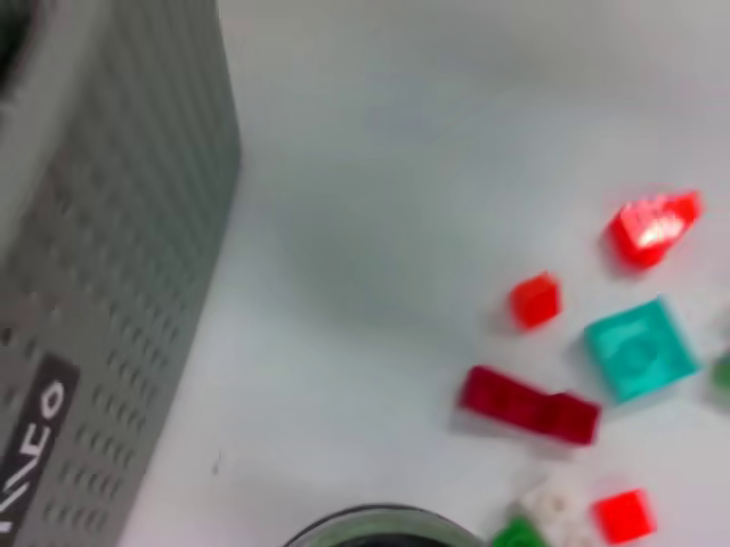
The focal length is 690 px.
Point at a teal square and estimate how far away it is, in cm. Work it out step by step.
Pixel: (637, 348)
Endpoints: (620, 312), (659, 389)
Span in pixels = √((659 - 620)² + (389 - 312)²) = 86 px
Actual span ≈ 3.1 cm
Depth = focal length · actual span / span in pixels = 690 · 3.1 / 86 = 24.9 cm
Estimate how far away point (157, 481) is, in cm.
25.6
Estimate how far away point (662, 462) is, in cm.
26.3
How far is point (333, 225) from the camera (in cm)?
29.2
